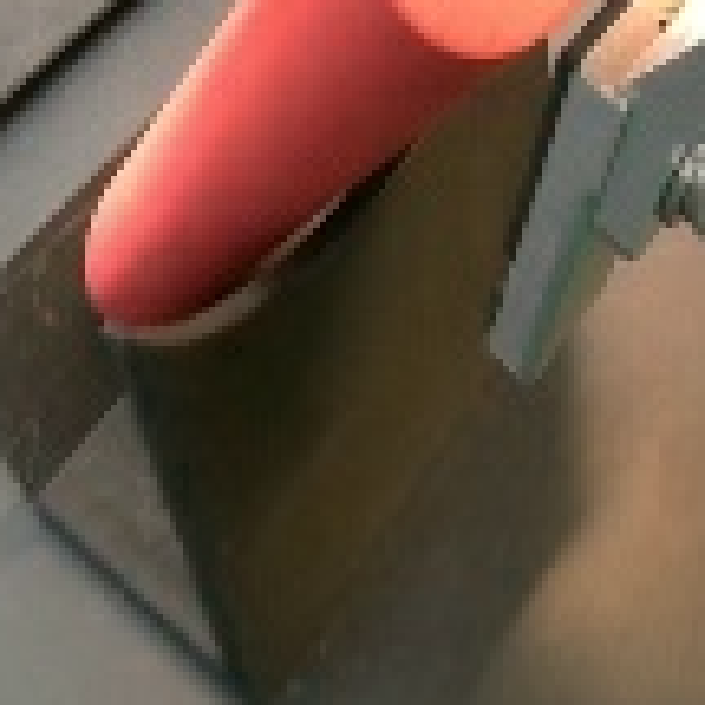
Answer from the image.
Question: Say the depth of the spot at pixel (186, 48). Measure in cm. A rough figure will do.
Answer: 39 centimetres.

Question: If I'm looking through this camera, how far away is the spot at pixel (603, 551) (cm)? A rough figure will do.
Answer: 21 centimetres.

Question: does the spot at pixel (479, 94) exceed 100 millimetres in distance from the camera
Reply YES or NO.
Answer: YES.

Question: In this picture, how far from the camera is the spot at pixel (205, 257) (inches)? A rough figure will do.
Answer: 8 inches.

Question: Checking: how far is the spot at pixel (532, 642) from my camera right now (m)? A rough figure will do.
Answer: 0.20 metres.

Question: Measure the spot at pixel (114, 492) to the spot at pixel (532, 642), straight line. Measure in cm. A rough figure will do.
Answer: 10 centimetres.

